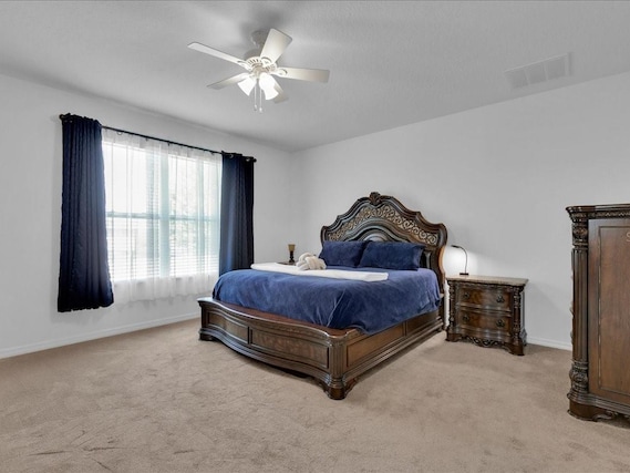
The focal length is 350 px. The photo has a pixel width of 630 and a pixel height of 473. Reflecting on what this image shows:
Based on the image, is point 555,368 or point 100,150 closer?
point 555,368

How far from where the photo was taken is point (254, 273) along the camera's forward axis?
3575mm

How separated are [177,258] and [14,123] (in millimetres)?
2065

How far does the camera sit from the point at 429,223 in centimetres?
430

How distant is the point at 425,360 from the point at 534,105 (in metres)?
2.84

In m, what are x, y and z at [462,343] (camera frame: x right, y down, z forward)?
(1.54, 1.12, 3.55)

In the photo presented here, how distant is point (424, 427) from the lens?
2016 mm

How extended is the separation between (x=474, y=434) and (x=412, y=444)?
15.1 inches

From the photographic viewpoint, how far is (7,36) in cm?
265

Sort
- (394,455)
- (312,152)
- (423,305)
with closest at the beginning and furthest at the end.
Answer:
(394,455) < (423,305) < (312,152)

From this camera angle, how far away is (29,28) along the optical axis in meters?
2.55

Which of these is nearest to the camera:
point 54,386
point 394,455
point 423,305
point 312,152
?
point 394,455

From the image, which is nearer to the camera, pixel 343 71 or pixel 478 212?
pixel 343 71

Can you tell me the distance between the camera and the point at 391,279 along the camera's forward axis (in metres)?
3.20

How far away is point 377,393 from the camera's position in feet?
8.02

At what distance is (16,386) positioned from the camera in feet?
8.73

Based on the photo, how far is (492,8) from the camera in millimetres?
2212

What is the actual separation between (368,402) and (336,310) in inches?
25.8

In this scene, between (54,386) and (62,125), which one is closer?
(54,386)

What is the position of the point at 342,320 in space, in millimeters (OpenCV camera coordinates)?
(209, 627, 2572)

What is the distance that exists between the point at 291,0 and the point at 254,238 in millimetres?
3679

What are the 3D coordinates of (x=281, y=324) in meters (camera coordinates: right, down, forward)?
(-0.26, 0.70, 2.79)

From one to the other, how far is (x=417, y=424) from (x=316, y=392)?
751mm
